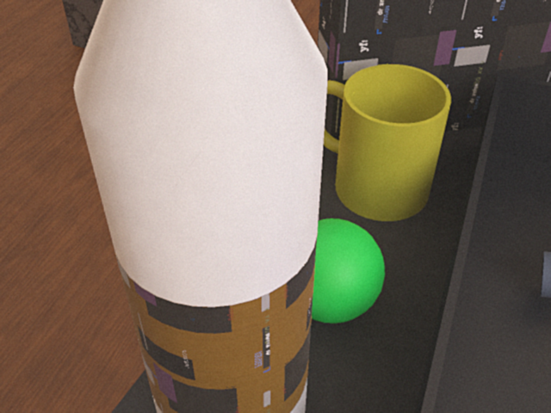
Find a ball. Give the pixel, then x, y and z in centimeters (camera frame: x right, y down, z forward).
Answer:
[345,271], at (4.2, 3.9, 39.1)

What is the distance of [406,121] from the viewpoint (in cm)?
51.7

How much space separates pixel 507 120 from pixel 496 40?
6.3 cm

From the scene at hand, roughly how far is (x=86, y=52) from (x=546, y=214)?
0.397 meters

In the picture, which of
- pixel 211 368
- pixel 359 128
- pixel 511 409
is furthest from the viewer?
pixel 359 128

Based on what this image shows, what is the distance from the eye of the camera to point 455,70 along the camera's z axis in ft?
1.747

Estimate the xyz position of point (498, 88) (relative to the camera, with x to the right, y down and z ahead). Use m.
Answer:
(0.169, -0.089, 0.496)

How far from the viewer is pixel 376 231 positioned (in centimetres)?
49.4

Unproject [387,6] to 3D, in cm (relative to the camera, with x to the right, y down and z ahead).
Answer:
(8.2, -14.5, 47.7)

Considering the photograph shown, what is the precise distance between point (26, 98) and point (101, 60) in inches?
77.00

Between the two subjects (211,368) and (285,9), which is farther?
(211,368)

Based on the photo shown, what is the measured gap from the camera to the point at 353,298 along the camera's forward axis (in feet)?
1.298

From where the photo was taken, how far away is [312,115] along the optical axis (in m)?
0.217

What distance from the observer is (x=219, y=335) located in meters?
0.268

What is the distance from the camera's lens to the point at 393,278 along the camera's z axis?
0.462 m

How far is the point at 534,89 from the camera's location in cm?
50.4

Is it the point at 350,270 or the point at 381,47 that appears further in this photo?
the point at 381,47

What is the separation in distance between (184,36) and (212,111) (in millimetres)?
23
